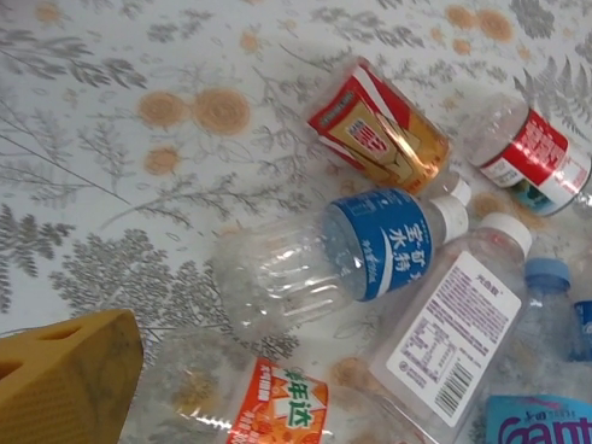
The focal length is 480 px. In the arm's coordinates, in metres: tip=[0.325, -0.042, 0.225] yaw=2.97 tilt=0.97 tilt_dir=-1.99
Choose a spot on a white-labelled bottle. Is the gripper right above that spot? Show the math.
White-labelled bottle: at (456, 336)
Spot straight below the gripper: (259, 374)
Offset right in the picture ≈ 0.119 m
Offset up in the picture ≈ 0.024 m
Picture right, in the arm's axes = (cos(yaw), sin(yaw)) = (cos(2.97), sin(2.97)) = (-0.985, 0.171)
Picture up, in the arm's axes = (-sin(yaw), cos(yaw)) = (-0.171, -0.985)
Move = offset right × picture right + offset up × picture up = 0.119 × (-0.985, 0.171) + 0.024 × (-0.171, -0.985) = (-0.121, -0.003) m
Target = tip + move = (0.325, -0.042) + (-0.121, -0.003) = (0.204, -0.045) m
Distance to move = √((-0.121)² + (-0.003)²) = 0.121 m
Lined up (within 0.02 m)? 0.121 ≥ 0.02, so no
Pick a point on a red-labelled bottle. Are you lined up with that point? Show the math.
Red-labelled bottle: at (377, 130)
Spot straight below the gripper: (259, 374)
Offset right in the picture ≈ 0.063 m
Offset up in the picture ≈ 0.146 m
Picture right, in the arm's axes = (cos(yaw), sin(yaw)) = (cos(2.97), sin(2.97)) = (-0.985, 0.171)
Picture up, in the arm's axes = (-sin(yaw), cos(yaw)) = (-0.171, -0.985)
Move = offset right × picture right + offset up × picture up = 0.063 × (-0.985, 0.171) + 0.146 × (-0.171, -0.985) = (-0.087, -0.133) m
Target = tip + move = (0.325, -0.042) + (-0.087, -0.133) = (0.238, -0.175) m
Distance to move = √((-0.087)² + (-0.133)²) = 0.159 m
Lined up (within 0.02 m)? 0.159 ≥ 0.02, so no
